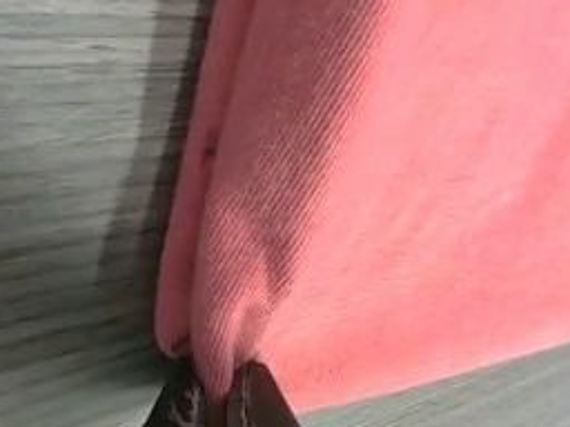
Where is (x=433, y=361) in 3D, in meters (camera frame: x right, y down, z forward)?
(0.033, 0.033, 0.194)

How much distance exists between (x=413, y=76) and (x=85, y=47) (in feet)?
0.181

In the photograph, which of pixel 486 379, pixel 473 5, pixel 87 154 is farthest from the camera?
pixel 486 379

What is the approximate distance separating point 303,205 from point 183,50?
1.22 inches

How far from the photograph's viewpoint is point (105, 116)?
0.116 meters

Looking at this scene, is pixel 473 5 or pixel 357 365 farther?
pixel 357 365

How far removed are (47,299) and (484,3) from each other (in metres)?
0.084

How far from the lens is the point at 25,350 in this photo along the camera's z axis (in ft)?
0.408

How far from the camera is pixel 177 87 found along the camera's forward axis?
12.2cm

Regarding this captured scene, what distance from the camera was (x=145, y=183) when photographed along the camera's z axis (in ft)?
0.412

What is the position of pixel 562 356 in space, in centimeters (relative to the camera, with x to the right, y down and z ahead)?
(8.2, 4.3, 26.2)

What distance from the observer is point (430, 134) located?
152 millimetres

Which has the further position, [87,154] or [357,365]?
[357,365]

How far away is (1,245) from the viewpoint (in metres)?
0.114

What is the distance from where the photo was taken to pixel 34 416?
0.132 meters

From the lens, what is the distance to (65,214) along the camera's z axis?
11.9 cm

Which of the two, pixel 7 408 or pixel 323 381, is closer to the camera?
pixel 7 408

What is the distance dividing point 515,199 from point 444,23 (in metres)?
0.054

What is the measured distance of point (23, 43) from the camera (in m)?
0.103

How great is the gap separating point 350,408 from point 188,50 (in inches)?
4.04

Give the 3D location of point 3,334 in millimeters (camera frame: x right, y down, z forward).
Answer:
(-40, 17, 121)

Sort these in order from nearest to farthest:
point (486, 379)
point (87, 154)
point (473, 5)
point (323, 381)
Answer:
point (87, 154), point (473, 5), point (323, 381), point (486, 379)

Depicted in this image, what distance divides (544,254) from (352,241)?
0.239 feet
